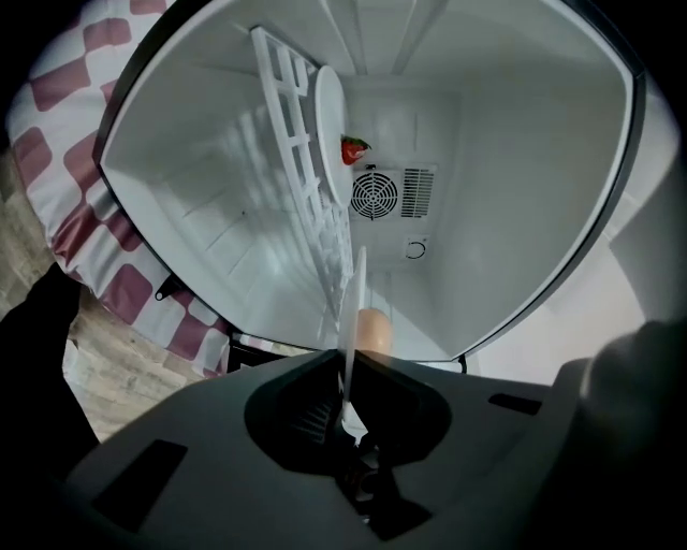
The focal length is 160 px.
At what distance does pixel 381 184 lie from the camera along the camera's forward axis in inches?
9.15

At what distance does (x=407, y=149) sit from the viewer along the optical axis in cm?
19.5

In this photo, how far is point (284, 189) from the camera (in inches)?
10.88

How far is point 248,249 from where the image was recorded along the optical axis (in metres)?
0.310

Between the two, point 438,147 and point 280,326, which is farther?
point 280,326

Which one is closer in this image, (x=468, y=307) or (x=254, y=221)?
(x=468, y=307)

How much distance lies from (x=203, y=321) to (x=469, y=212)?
0.483m

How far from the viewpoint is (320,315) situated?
0.315 m

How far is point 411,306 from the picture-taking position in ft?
0.974

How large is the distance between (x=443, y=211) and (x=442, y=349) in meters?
0.239

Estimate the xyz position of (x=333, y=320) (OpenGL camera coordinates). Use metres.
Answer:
(-0.019, -0.094, -0.302)

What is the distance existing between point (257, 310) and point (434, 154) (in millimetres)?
441

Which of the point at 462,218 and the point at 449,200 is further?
the point at 449,200

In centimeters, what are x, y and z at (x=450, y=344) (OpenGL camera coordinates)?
(17.4, -11.8, -22.2)

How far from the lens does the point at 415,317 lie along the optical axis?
0.281 metres

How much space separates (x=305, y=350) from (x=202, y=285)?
0.686ft

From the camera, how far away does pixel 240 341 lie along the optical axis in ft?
0.979
